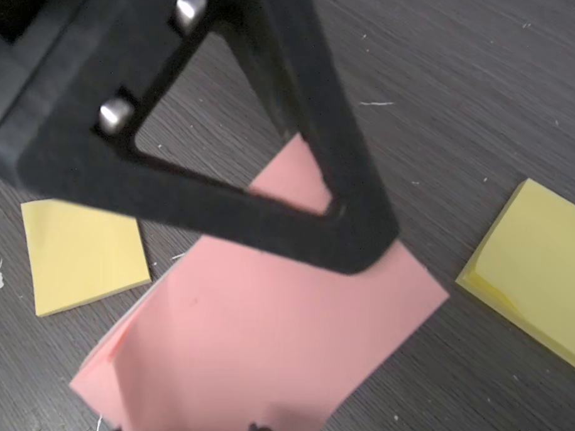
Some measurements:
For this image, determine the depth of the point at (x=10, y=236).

0.270 meters from the camera.

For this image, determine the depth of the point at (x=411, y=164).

0.305 meters from the camera.

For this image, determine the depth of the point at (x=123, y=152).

0.072 meters from the camera.

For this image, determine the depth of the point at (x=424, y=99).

0.322 meters from the camera.

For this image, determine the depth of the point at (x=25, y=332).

0.251 meters from the camera.

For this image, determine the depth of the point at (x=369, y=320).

0.106 meters from the camera.

